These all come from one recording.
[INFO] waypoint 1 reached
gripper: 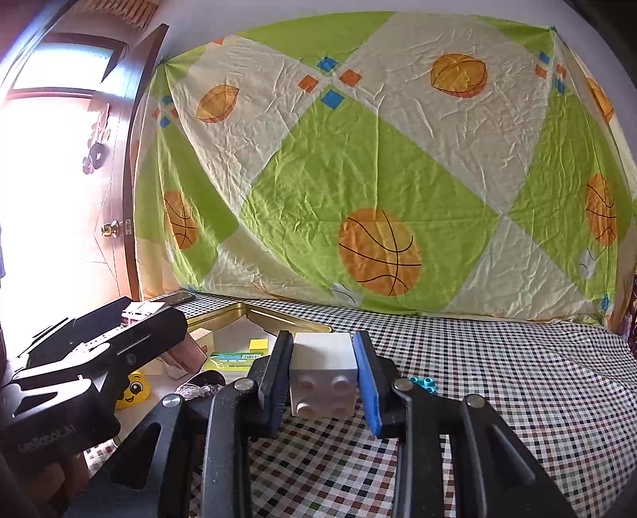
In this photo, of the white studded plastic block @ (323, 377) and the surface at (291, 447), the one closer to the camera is the white studded plastic block @ (323, 377).
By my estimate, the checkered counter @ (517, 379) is 22.6 cm from the camera.
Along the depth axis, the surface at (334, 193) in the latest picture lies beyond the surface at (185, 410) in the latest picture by 37.2 cm.
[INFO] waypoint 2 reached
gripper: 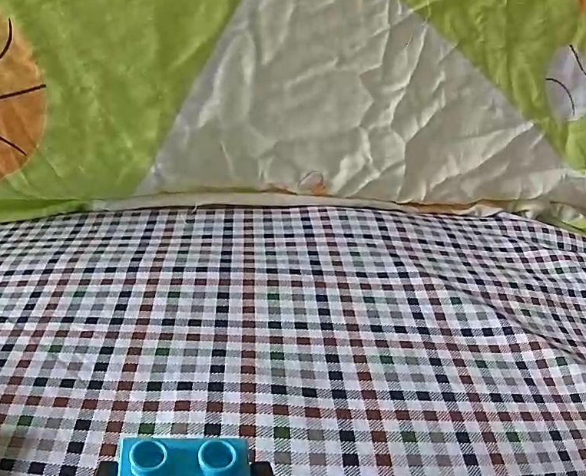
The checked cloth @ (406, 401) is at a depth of 19.9 cm.
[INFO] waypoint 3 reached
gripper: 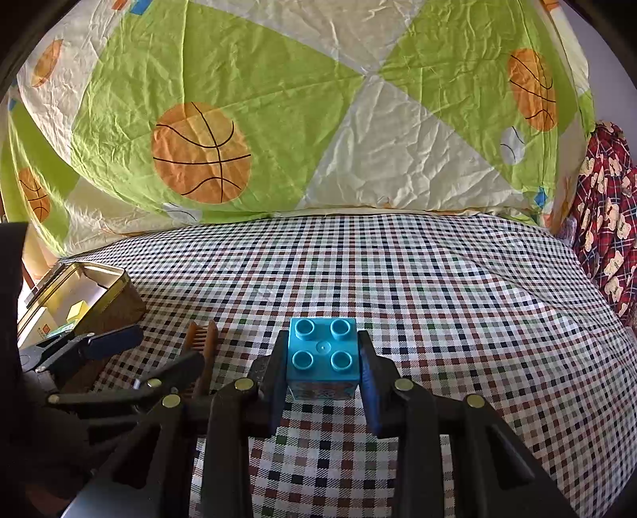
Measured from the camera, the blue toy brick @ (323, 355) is 9.9 cm away.
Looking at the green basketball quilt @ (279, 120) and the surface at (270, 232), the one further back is the surface at (270, 232).
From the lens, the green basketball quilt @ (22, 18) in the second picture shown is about 24.6 cm away.
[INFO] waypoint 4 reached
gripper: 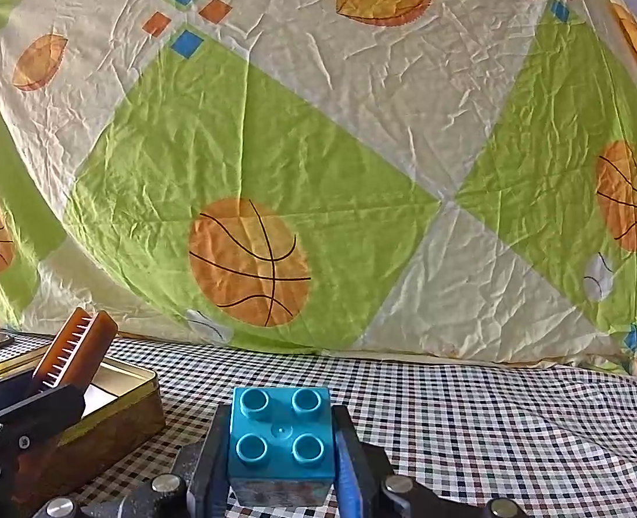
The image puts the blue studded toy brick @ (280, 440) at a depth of 9.1 cm.
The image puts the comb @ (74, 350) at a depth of 12.8 cm.
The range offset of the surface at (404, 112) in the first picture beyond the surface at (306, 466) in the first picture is 20.7 cm.
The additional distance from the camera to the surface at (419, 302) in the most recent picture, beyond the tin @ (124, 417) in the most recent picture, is 18.7 cm.
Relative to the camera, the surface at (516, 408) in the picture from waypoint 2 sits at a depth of 20.2 cm.
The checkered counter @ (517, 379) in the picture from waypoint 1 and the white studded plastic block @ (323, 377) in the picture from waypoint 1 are 30.8 cm apart.
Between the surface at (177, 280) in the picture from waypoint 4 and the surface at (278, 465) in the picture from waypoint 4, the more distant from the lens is the surface at (177, 280) in the picture from waypoint 4.
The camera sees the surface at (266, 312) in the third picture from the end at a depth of 24.8 cm.
